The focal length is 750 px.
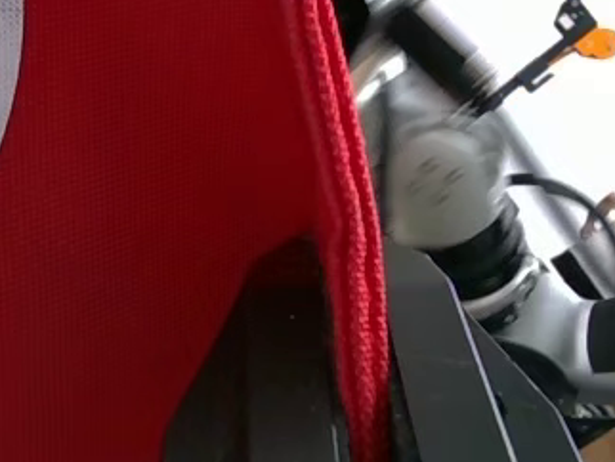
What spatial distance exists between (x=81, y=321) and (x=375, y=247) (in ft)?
0.186

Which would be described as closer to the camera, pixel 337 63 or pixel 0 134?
pixel 337 63

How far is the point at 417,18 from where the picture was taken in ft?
0.562

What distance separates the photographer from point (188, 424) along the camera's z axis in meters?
0.064

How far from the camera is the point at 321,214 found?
72mm

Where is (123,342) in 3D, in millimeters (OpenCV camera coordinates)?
(-27, 16, 110)

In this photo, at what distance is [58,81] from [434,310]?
0.219 ft

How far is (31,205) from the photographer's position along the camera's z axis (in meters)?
0.108

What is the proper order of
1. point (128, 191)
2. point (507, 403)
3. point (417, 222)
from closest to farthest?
point (507, 403)
point (128, 191)
point (417, 222)

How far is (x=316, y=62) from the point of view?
70 millimetres

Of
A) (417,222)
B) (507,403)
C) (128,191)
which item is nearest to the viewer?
(507,403)

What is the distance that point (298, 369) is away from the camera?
0.216ft

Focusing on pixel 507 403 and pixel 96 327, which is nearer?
pixel 507 403

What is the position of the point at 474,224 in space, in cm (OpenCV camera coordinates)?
(6.7, -0.3, 30.6)

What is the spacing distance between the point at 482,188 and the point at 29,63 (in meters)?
0.221

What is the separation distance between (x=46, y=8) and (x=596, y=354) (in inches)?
12.71

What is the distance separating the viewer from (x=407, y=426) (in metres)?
0.064

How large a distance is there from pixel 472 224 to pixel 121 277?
0.718ft

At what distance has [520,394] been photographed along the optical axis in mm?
68

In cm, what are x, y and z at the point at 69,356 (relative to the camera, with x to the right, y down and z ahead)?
(-3.5, 1.9, 11.1)

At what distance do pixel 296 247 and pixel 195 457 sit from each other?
2.5cm

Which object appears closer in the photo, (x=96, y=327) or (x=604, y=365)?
(x=96, y=327)

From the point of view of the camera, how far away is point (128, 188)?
0.107 metres
